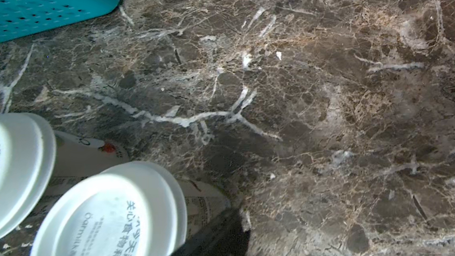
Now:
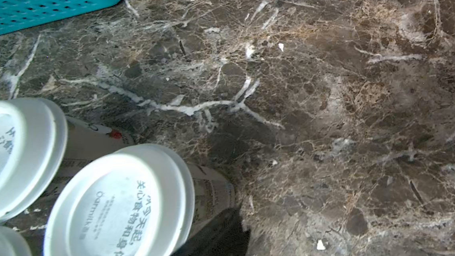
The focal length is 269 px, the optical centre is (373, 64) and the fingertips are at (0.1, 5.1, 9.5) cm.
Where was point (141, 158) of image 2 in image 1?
[130, 178]
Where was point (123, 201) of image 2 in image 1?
[112, 223]
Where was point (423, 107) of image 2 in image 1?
[425, 117]
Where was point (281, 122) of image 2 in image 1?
[279, 133]
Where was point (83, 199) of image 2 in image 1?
[71, 219]
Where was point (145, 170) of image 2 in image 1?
[134, 191]
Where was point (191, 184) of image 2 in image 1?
[184, 203]
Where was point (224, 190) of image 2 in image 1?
[219, 206]
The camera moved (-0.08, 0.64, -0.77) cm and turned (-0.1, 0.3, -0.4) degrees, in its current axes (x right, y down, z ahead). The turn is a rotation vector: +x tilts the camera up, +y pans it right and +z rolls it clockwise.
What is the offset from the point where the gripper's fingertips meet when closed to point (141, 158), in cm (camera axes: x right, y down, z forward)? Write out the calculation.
Match in image 1: (130, 178)
Lens distortion: small
Without the rotation = (130, 178) rotated by (0.1, -0.3, 0.4) degrees = (127, 176)
Parallax in y = 176 − 158 = 18 px
Pixels from centre = 176 − 64 = 112 px
Depth = (focal length × move down − pixels from centre × move ahead) ÷ parallax = (269 × 0.64 − 112 × (-0.77)) ÷ 18 = (172.16 − (-86.24)) ÷ 18 = 258.4 ÷ 18 = 14.4 cm
Right of the camera ≈ -12.5 cm
Down from the camera ≈ 4.6 cm
Offset = (right, down, depth) − fingertips = (-12.5, 4.6, 14.4) − (0.1, 5.1, 9.5) = (-12.6, -0.5, 4.9) cm
Between the fingers? no
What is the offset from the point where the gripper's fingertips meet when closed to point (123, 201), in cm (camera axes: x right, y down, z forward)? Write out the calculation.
Match in image 1: (112, 223)
Lens distortion: small
Without the rotation = (112, 223) rotated by (0.1, -0.3, 0.4) degrees = (108, 221)
Parallax in y = 221 − 201 = 20 px
Pixels from centre = 221 − 64 = 157 px
Depth = (focal length × move down − pixels from centre × move ahead) ÷ parallax = (269 × 0.64 − 157 × (-0.77)) ÷ 20 = (172.16 − (-120.89)) ÷ 20 = 293.05 ÷ 20 = 14.7 cm
Right of the camera ≈ -13.7 cm
Down from the camera ≈ 7.0 cm
Offset = (right, down, depth) − fingertips = (-13.7, 7.0, 14.7) − (0.1, 5.1, 9.5) = (-13.8, 1.9, 5.2) cm
Between the fingers? no
